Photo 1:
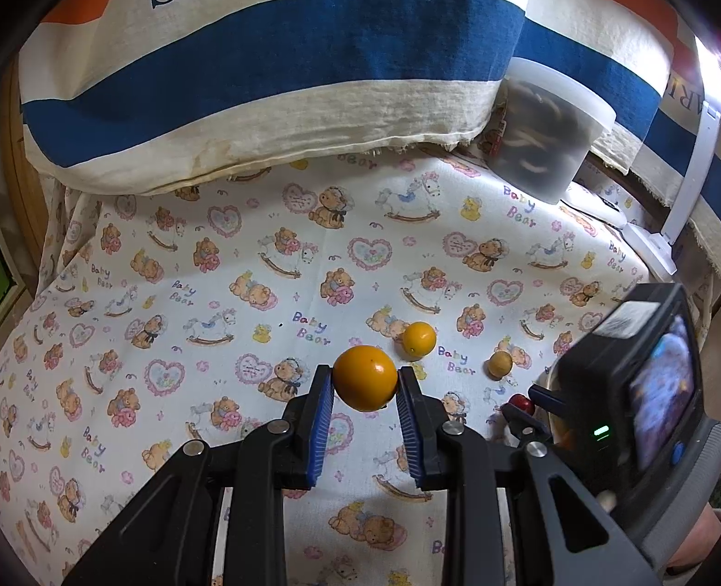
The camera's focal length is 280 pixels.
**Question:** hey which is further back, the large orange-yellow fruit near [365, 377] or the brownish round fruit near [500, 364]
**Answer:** the brownish round fruit

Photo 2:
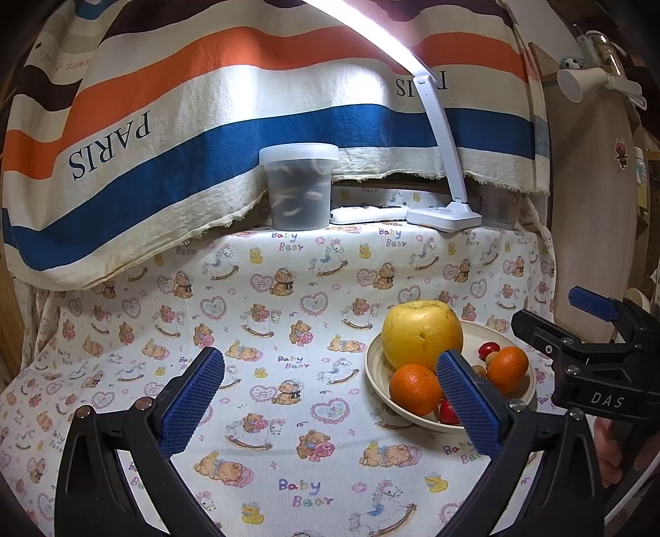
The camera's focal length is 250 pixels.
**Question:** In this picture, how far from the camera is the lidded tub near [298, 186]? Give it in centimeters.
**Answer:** 29.0 centimetres

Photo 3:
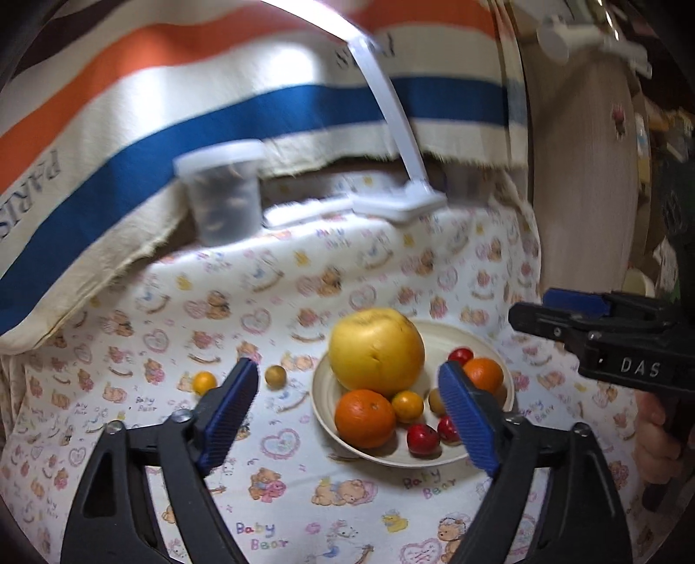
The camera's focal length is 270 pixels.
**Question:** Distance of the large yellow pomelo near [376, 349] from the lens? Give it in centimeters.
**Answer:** 21.1 centimetres

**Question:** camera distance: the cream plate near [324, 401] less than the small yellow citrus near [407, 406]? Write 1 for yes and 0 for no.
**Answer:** 0

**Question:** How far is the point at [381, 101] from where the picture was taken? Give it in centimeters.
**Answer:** 26.2 centimetres

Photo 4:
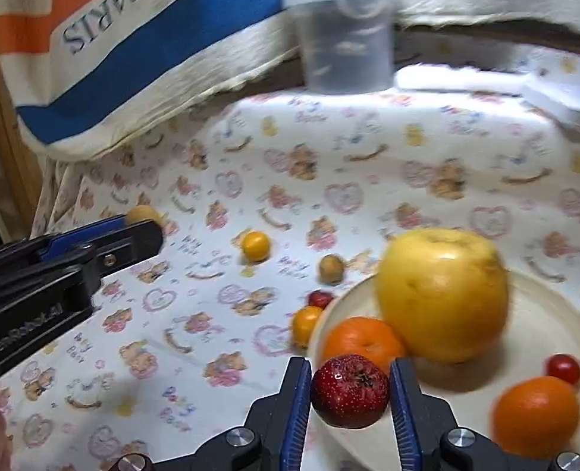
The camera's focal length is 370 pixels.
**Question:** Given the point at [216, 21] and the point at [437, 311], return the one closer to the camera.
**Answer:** the point at [437, 311]

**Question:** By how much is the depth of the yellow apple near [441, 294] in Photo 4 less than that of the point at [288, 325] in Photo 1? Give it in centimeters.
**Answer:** 5.2 centimetres

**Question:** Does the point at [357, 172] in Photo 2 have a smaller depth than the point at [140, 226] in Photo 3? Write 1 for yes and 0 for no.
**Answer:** 0

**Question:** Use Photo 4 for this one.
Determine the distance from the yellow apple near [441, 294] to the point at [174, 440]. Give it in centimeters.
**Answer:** 18.6 centimetres

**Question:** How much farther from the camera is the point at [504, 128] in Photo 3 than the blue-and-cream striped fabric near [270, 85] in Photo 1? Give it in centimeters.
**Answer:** 13.2 centimetres

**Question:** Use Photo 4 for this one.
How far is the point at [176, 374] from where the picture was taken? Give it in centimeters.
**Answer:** 24.6 centimetres

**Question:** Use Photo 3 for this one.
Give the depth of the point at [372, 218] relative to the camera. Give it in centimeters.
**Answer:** 31.4 centimetres

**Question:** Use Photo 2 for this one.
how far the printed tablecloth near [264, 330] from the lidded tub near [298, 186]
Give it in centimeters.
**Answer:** 18.8 centimetres

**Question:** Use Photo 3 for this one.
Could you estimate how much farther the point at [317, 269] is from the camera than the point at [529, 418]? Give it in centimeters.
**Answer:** 10.8 centimetres

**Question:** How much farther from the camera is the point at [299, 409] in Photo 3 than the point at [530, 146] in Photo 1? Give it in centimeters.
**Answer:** 7.2 centimetres

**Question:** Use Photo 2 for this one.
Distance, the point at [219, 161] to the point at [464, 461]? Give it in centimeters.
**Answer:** 37.1 centimetres

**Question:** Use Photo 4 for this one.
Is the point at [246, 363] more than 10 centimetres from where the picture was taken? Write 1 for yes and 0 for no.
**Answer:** 1

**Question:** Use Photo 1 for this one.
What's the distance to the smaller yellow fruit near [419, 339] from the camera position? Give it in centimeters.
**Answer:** 22.4 centimetres

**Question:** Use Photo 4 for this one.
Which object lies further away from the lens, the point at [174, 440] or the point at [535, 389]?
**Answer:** the point at [174, 440]

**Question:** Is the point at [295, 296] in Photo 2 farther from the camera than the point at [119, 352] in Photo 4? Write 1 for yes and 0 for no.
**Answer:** 1

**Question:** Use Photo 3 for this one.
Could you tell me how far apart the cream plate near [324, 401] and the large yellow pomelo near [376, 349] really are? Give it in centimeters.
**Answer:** 7.6 centimetres

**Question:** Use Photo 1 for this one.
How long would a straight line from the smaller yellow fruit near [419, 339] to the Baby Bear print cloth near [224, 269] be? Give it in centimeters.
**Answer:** 18.9 centimetres

